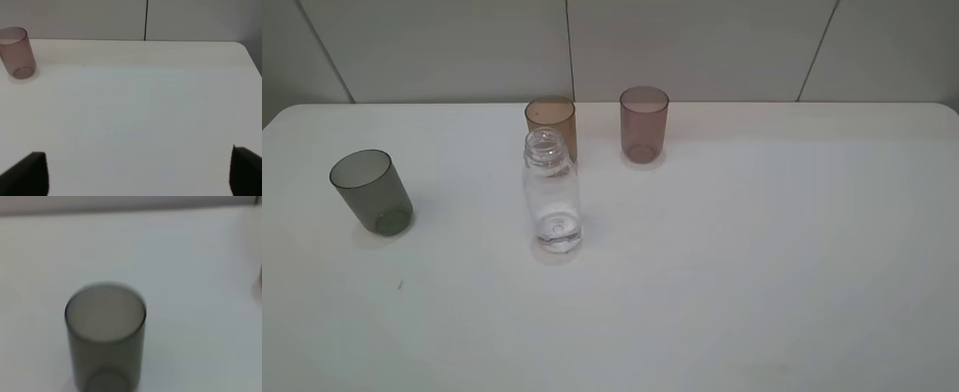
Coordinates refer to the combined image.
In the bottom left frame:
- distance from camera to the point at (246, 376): 49 cm
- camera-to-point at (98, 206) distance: 69 cm
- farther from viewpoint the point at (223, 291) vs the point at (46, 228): the point at (46, 228)
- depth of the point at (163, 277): 60 cm
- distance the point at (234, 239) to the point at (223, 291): 11 cm
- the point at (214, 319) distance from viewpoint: 55 cm
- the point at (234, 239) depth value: 66 cm
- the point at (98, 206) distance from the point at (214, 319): 25 cm
